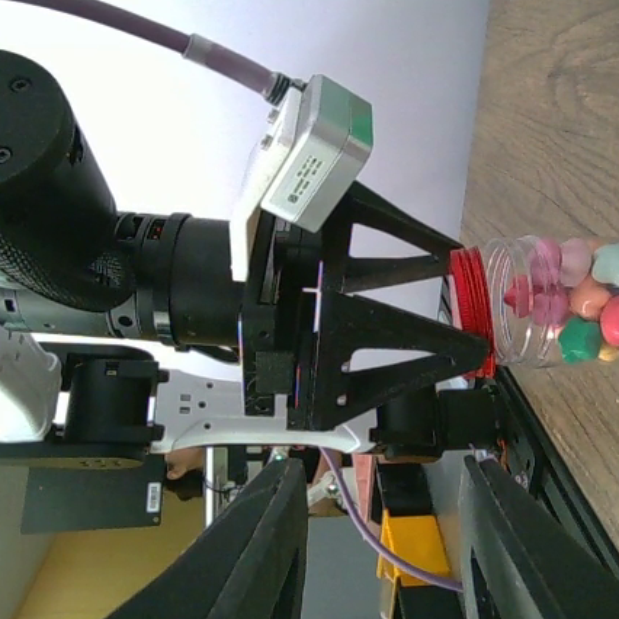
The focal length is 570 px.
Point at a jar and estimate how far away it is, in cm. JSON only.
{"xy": [552, 301], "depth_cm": 25.3}
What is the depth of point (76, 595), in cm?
340.1
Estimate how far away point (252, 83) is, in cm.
21.1
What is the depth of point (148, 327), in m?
0.24
